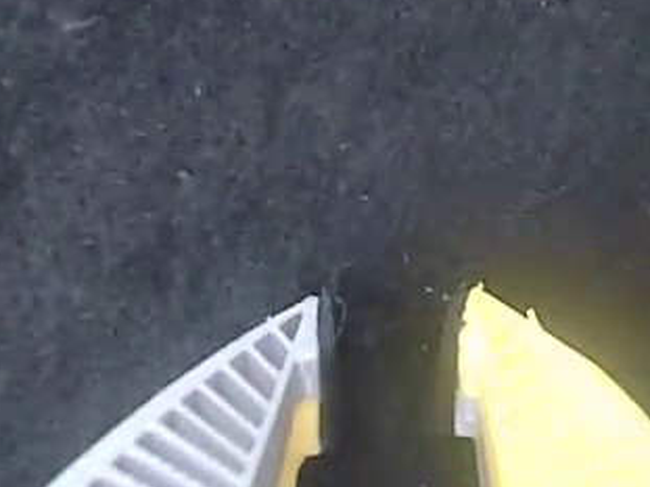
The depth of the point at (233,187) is 12.3 cm.
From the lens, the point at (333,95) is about 12.2 cm away.
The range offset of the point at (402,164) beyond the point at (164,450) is 2.4 cm.
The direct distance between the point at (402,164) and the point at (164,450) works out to 4.7 cm.
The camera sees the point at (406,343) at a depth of 12.5 cm.
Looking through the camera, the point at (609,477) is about 8.9 cm away.
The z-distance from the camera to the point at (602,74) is 12.2 cm.
